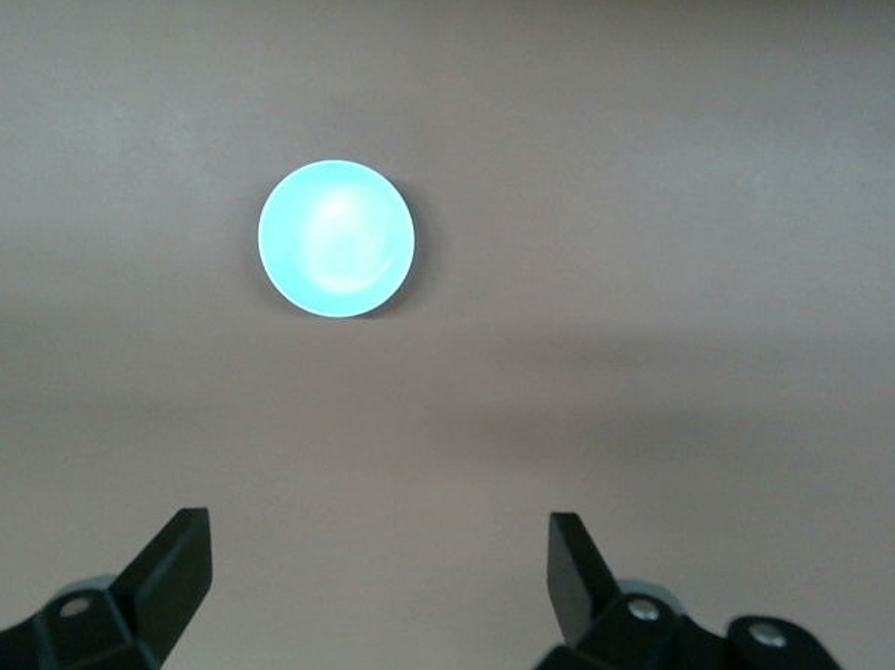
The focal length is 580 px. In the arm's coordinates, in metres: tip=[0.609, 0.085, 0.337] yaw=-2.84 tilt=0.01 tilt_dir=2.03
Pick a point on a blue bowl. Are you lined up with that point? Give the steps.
Blue bowl: pixel (336, 236)
Spot straight below the gripper: (406, 338)
Error right in the image: about -0.056 m
Error up in the image: about 0.086 m
Image right, in the arm's axes = (cos(yaw), sin(yaw)) = (cos(-2.84), sin(-2.84)) = (-0.955, -0.297)
Image up, in the arm's axes = (-sin(yaw), cos(yaw)) = (0.297, -0.955)
Move = error right * image right + error up * image up = -0.056 * (-0.955, -0.297) + 0.086 * (0.297, -0.955) = (0.079, -0.065) m
Target = tip + move = (0.609, 0.085) + (0.079, -0.065) = (0.688, 0.020) m
Distance to move = sqrt(0.079^2 + (-0.065)^2) = 0.102 m
Lined up (within 0.02 m)? 0.102 >= 0.02, so no
